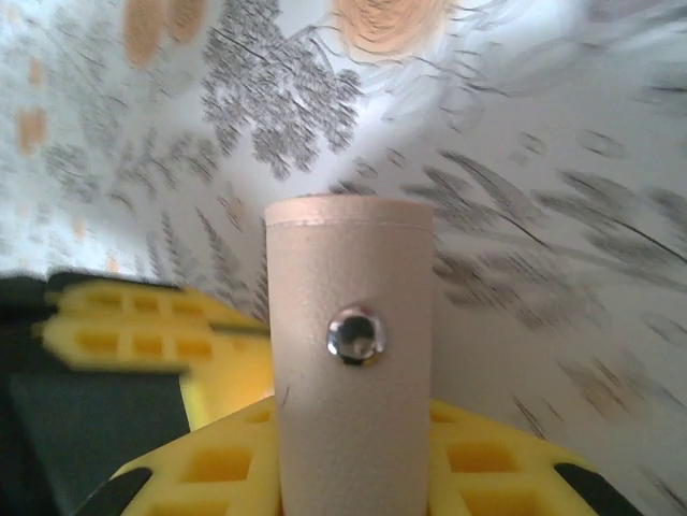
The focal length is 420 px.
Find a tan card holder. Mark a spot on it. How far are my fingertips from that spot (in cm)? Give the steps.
Where the fingertips would meet: at (351, 417), depth: about 9.3 cm
Tan card holder: at (349, 280), depth: about 4.9 cm
Forward = object depth - fingertip depth = 4.9 - 9.3 = -4.4 cm
Right of the fingertips: about -0.1 cm
Down from the fingertips: about -3.3 cm
Straight-line distance = sqrt(forward^2 + right^2 + down^2) = sqrt((-4.4)^2 + (-0.1)^2 + (-3.3)^2) = 5.5 cm
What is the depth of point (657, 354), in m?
0.077
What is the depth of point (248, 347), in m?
0.124
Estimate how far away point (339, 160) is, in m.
0.124
